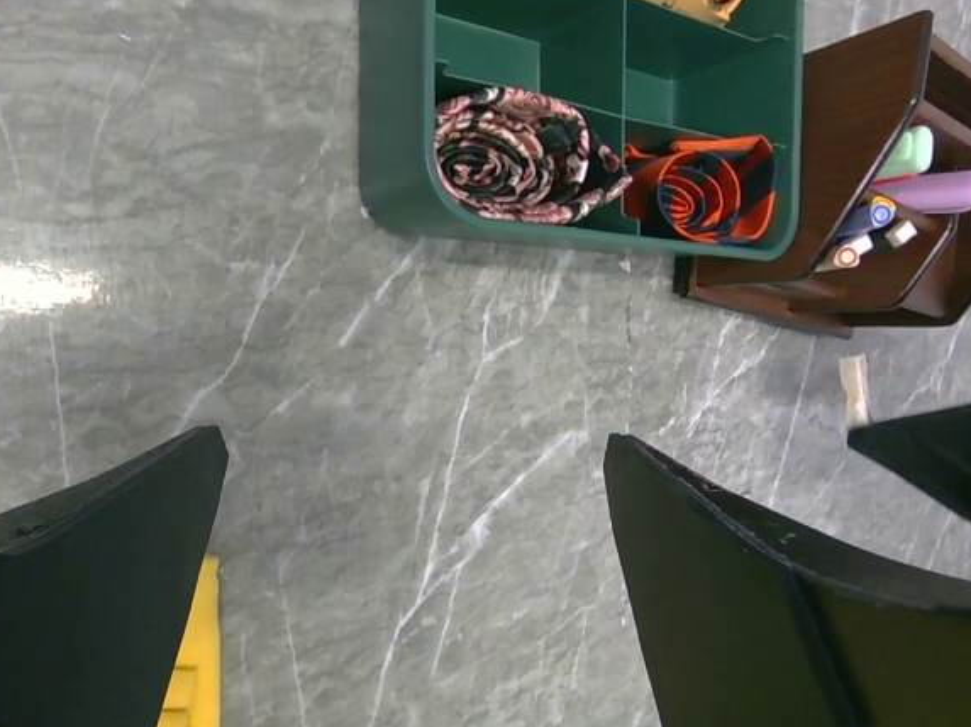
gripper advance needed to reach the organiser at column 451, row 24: 27 cm.
